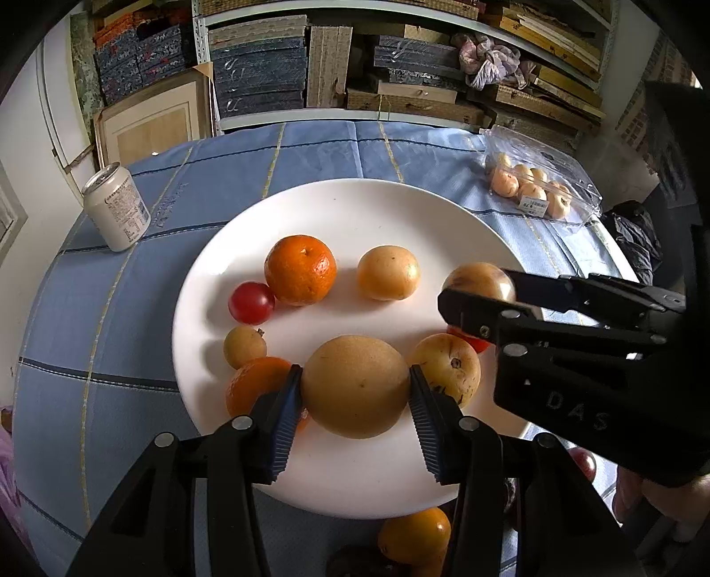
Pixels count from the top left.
A grasp on the tan fruit at pixel (356, 379) requires a jaw opening of about 1.7 inches.
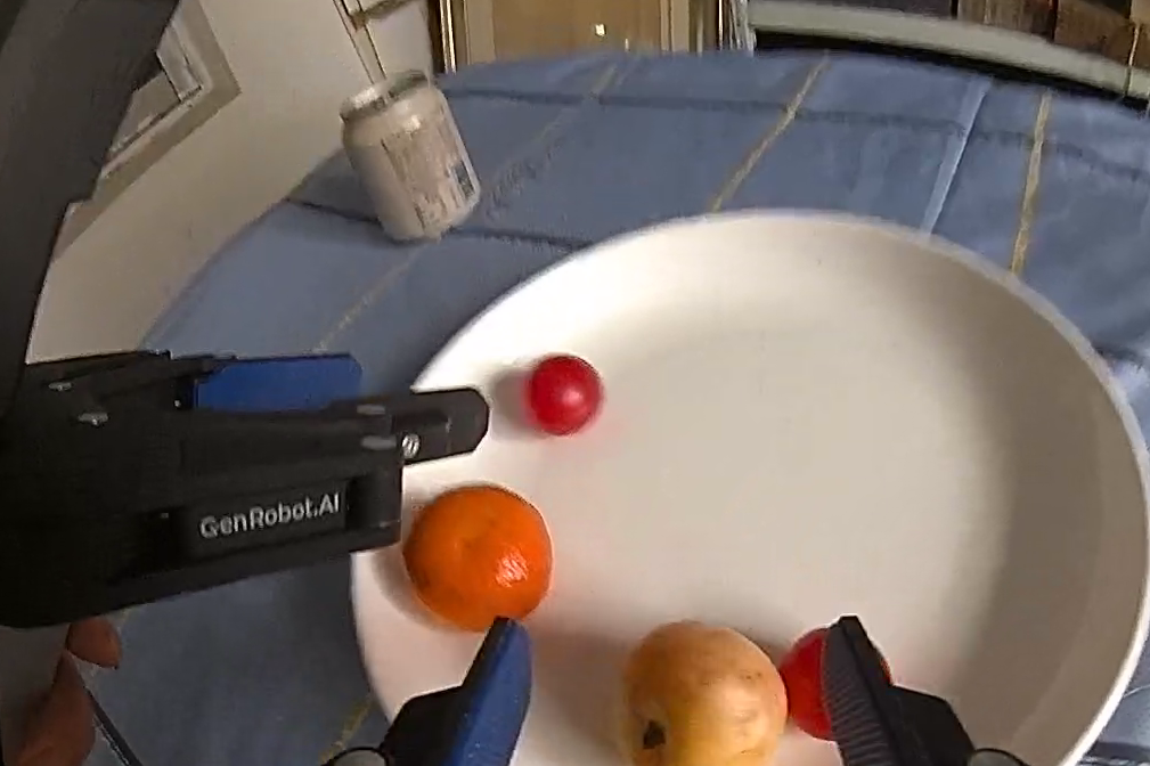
A grasp on the small red tomato at pixel (561, 386) requires a jaw opening of about 1.1 inches.
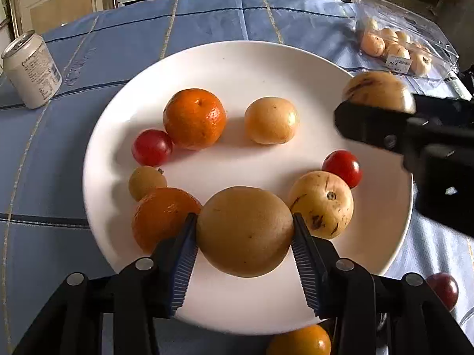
A grasp on the round tan fruit at pixel (243, 225) requires a jaw opening of about 1.7 inches.
